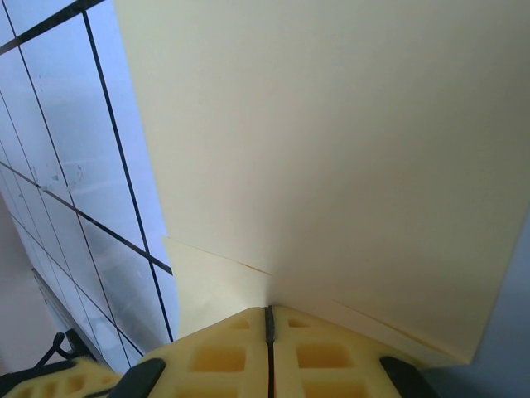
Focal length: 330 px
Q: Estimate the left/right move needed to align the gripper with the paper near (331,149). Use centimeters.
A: 1.0 centimeters right.
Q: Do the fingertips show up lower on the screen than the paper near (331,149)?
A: Yes.
